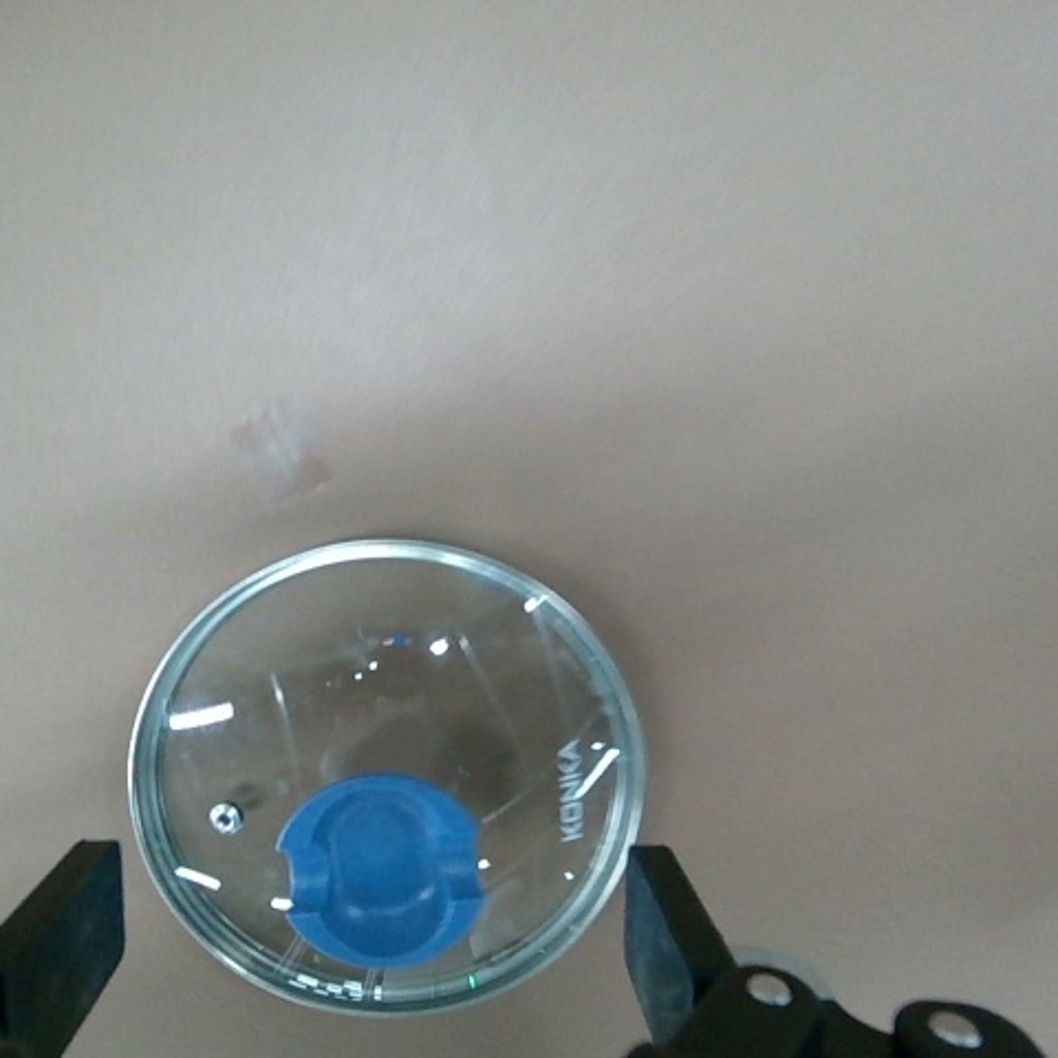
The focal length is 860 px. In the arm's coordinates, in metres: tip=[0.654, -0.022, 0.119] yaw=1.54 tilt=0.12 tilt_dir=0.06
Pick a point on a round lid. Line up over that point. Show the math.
Round lid: pixel (461, 699)
Going straight down, the gripper lands at: (397, 646)
Offset right in the picture ≈ 0.022 m
Offset up in the picture ≈ -0.019 m
Picture right, in the arm's axes = (cos(yaw), sin(yaw)) = (cos(1.54), sin(1.54)) = (0.031, 1.000)
Picture up, in the arm's axes = (-sin(yaw), cos(yaw)) = (-1.000, 0.031)
Move = offset right × picture right + offset up × picture up = 0.022 × (0.031, 1.000) + (-0.019) × (-1.000, 0.031) = (0.020, 0.021) m
Target = tip + move = (0.654, -0.022) + (0.020, 0.021) = (0.674, -0.001) m
Distance to move = √(0.020² + 0.021²) = 0.029 m
Lined up to begin with (within 0.02 m)? 0.029 ≥ 0.02, so no
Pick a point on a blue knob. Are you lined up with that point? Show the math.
Blue knob: pixel (378, 847)
Going straight down, the gripper lands at: (397, 646)
Offset right in the picture ≈ -0.005 m
Offset up in the picture ≈ -0.042 m
Picture right, in the arm's axes = (cos(yaw), sin(yaw)) = (cos(1.54), sin(1.54)) = (0.031, 1.000)
Picture up, in the arm's axes = (-sin(yaw), cos(yaw)) = (-1.000, 0.031)
Move = offset right × picture right + offset up × picture up = -0.005 × (0.031, 1.000) + (-0.042) × (-1.000, 0.031) = (0.042, -0.006) m
Target = tip + move = (0.654, -0.022) + (0.042, -0.006) = (0.696, -0.028) m
Distance to move = √(0.042² + (-0.006)²) = 0.042 m
Lined up (within 0.02 m)? 0.042 ≥ 0.02, so no
